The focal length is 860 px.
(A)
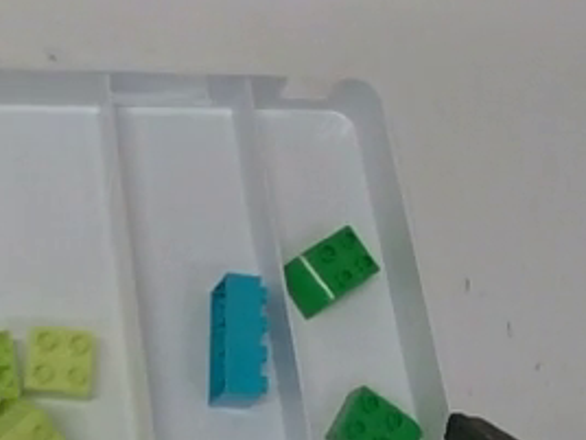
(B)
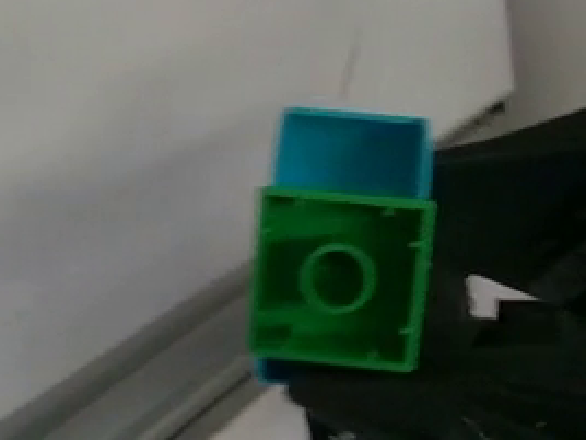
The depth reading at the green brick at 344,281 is 16.1 centimetres.
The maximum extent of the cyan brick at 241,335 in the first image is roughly 6.8 centimetres.
